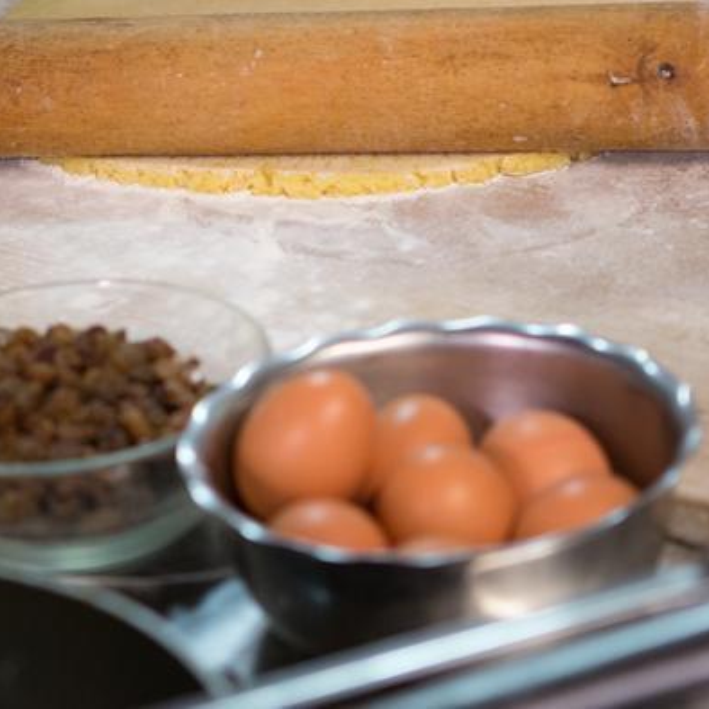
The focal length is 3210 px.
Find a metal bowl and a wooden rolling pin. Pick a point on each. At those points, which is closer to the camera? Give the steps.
Metal bowl: at (481, 394), depth ≈ 101.5 cm
Wooden rolling pin: at (393, 83), depth ≈ 124.3 cm
Comparison: 101.5 < 124.3
Closer: metal bowl
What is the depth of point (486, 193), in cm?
124.3
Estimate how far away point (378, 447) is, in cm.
98.0
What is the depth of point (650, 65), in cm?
122.6
